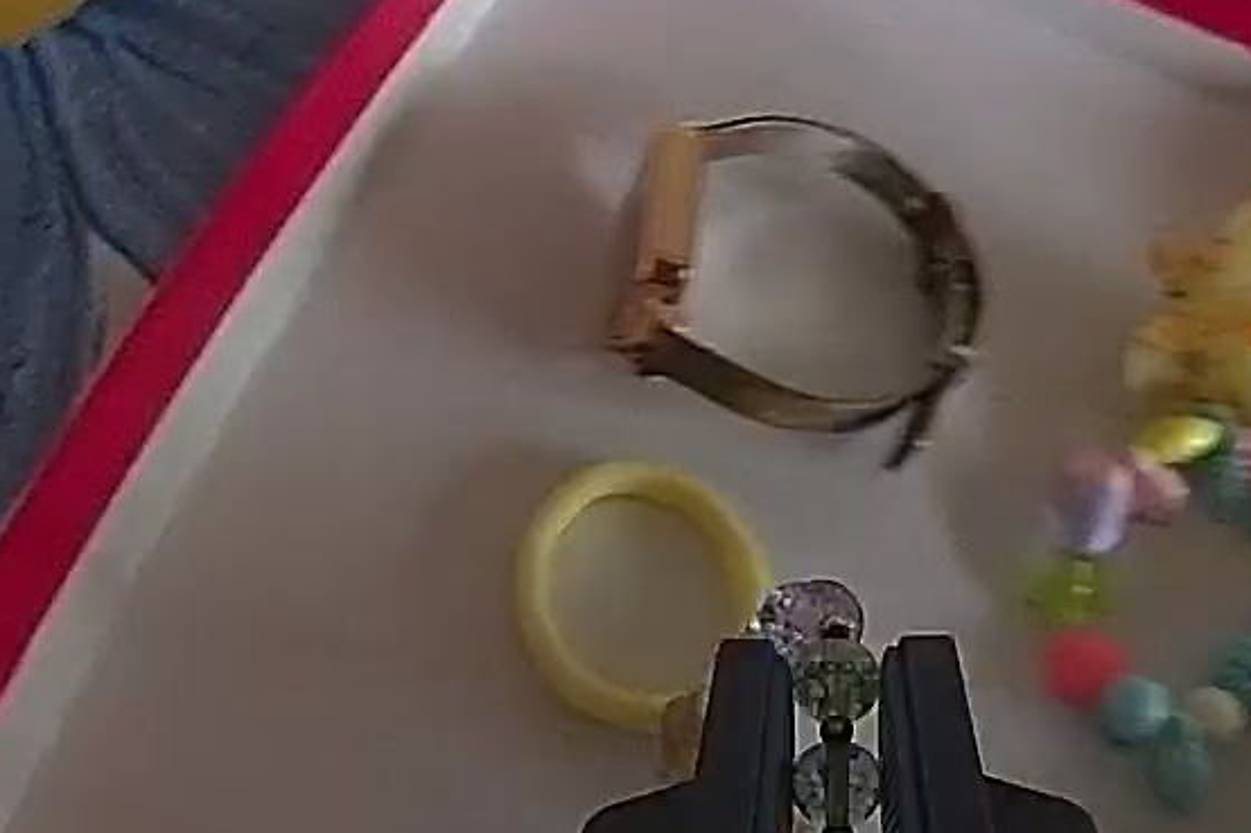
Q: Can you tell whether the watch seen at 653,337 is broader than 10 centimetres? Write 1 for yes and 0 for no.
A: 0
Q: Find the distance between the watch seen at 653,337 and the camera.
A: 0.201 metres.
